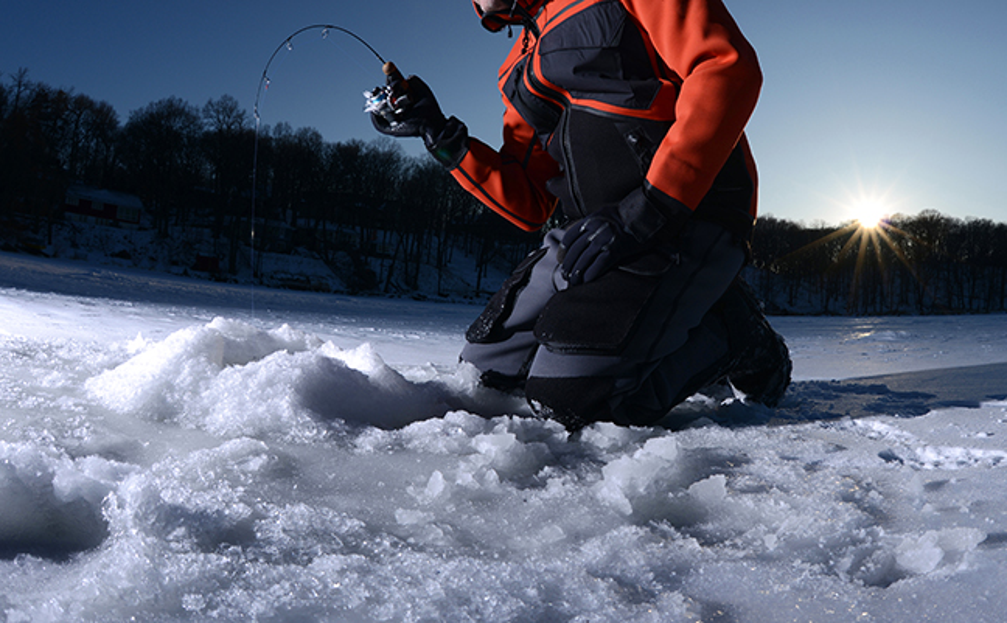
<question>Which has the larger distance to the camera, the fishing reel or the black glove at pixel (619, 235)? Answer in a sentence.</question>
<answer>It's the fishing reel.</answer>
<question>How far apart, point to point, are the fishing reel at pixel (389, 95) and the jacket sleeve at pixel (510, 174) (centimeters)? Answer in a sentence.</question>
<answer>My estimate is 33 centimetres.</answer>
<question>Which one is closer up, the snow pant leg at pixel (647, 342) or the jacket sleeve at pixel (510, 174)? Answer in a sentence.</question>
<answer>That would be the snow pant leg.</answer>
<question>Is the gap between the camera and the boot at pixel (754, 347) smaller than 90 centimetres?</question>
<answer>nope</answer>
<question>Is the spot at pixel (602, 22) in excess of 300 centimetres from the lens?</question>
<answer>nope</answer>
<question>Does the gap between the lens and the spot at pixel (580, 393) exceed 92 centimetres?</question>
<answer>yep</answer>
